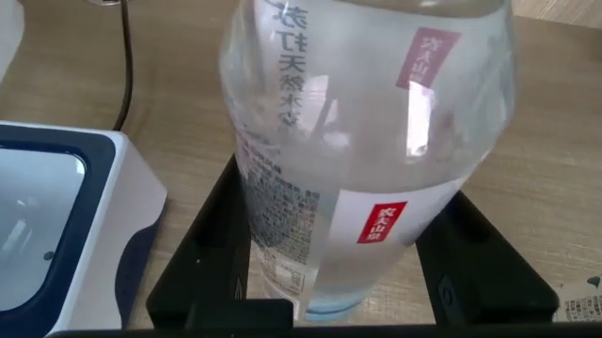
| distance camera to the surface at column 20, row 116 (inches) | 9 |
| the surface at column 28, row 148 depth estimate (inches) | 6 |
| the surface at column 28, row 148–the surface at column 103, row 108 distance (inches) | 4 |
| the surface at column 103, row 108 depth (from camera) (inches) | 10 |
